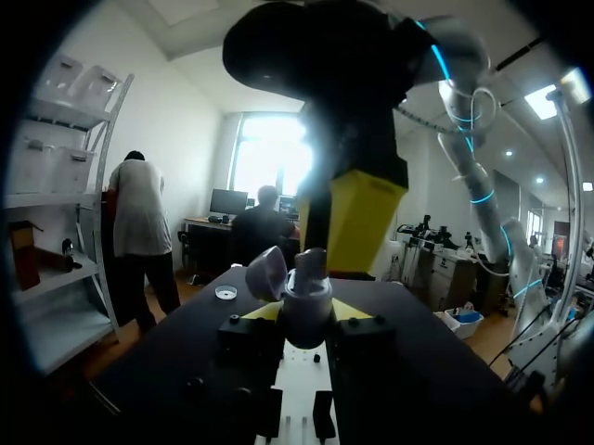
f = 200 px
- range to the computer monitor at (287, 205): 275.1 centimeters.
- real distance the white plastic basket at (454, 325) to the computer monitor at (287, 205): 246.3 centimeters.
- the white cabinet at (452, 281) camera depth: 133.7 centimeters.
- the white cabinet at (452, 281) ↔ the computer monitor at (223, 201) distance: 289.0 centimeters.
